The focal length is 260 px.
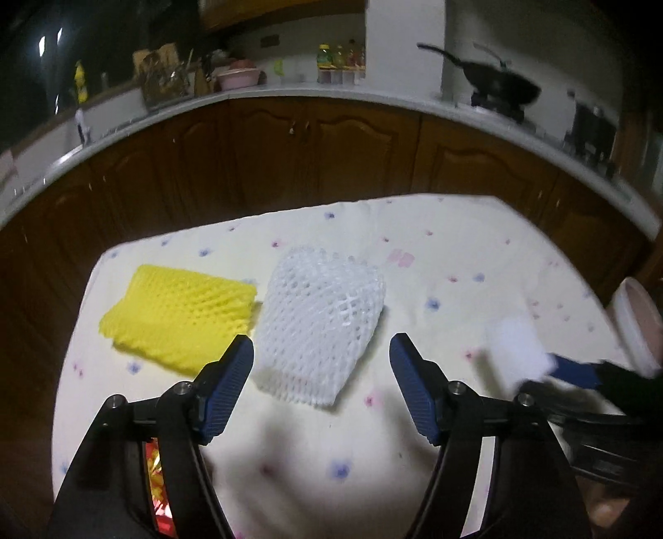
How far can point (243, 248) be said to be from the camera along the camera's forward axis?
0.269 meters

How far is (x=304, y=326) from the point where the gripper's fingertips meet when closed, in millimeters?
30

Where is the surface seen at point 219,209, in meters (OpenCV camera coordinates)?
(-0.510, -0.321, 1.213)

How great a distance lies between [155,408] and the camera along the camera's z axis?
6.5 cm

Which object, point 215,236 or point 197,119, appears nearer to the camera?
point 215,236

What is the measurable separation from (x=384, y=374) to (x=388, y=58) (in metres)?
1.143

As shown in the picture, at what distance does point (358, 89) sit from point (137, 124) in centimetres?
87.0

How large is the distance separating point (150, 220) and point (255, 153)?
565 mm

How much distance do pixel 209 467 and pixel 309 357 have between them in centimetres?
10.4

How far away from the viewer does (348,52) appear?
96.3 cm

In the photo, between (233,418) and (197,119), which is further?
(197,119)

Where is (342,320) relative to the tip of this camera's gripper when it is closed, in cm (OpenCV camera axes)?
(1.5, -0.4, 2.9)

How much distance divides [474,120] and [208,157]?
3.573ft

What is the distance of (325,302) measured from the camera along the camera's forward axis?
0.548ft

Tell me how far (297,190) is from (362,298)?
0.969m

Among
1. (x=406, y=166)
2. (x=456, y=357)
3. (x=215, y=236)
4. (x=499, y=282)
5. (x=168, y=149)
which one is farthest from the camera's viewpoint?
(x=168, y=149)

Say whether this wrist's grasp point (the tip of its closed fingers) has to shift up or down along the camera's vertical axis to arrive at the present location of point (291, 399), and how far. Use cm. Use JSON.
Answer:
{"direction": "down", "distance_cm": 5.0}

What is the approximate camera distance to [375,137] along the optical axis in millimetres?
750

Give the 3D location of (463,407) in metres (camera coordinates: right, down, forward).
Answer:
(0.046, 0.043, 0.063)

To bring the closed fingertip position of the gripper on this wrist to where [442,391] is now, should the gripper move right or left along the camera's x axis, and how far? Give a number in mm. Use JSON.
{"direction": "right", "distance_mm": 42}

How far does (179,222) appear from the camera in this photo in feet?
3.446

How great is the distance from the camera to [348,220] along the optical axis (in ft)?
1.000

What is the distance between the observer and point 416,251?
0.265 metres

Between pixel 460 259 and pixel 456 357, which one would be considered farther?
pixel 460 259

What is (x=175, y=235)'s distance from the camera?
0.293 meters

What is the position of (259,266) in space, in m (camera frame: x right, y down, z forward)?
(-0.060, -0.005, 0.249)

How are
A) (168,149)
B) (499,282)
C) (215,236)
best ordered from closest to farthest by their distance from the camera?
(499,282), (215,236), (168,149)
